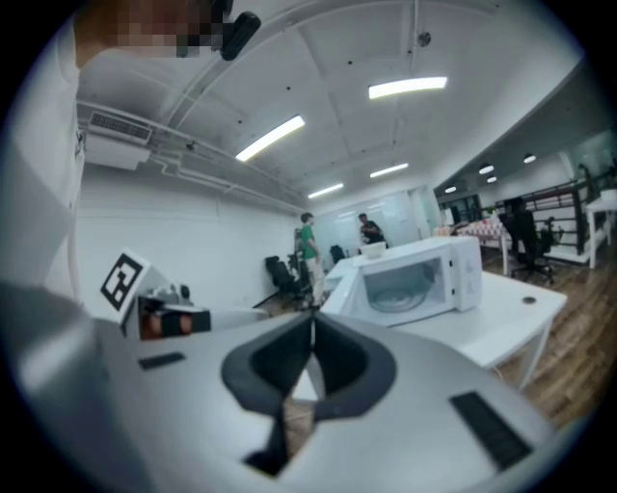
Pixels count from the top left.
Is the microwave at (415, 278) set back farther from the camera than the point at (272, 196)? No
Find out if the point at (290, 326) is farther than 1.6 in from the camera Yes
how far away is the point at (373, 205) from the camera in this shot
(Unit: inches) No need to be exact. 201 in
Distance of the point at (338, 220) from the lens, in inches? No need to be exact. 217 in
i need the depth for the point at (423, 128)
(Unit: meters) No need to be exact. 2.80 m
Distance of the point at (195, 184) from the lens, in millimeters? 2434 mm
